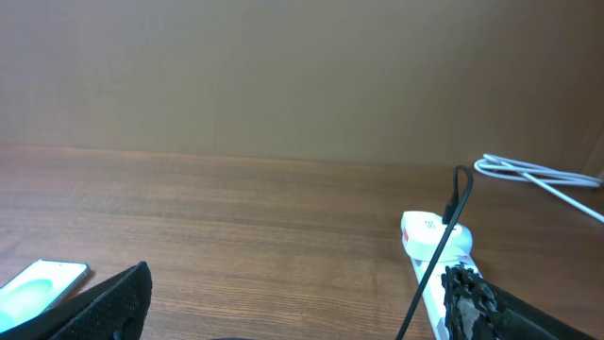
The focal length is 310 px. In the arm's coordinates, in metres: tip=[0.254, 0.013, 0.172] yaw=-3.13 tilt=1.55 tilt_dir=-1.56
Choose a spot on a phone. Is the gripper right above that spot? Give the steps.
Phone: at (49, 279)
Going straight down, the gripper lands: below the picture
Error right in the picture: about -0.260 m
Error up in the picture: about 0.170 m
Picture right, in the arm's axes = (cos(yaw), sin(yaw)) = (cos(-3.13), sin(-3.13)) = (-1.000, -0.012)
Picture up, in the arm's axes = (-sin(yaw), cos(yaw)) = (0.012, -1.000)
Move = error right * picture right + error up * picture up = -0.260 * (-1.000, -0.012) + 0.170 * (0.012, -1.000) = (0.262, -0.167) m
Goal = tip + move = (0.254, 0.013) + (0.262, -0.167) = (0.516, -0.154) m
Distance to move = sqrt(0.262^2 + (-0.167)^2) = 0.311 m
Lined up (within 0.02 m)? 0.311 >= 0.02, so no
